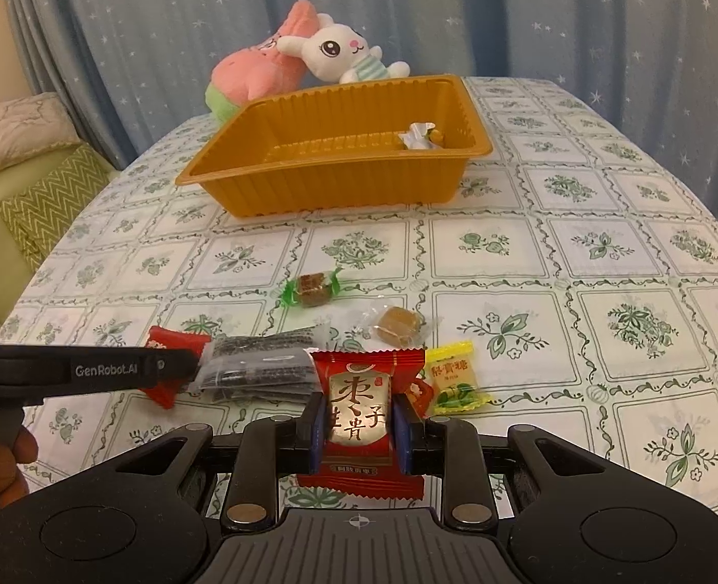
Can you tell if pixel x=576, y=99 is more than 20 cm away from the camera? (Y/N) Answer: Y
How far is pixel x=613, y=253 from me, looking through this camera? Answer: 25.2 cm
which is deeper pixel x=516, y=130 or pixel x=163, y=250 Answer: pixel x=516, y=130
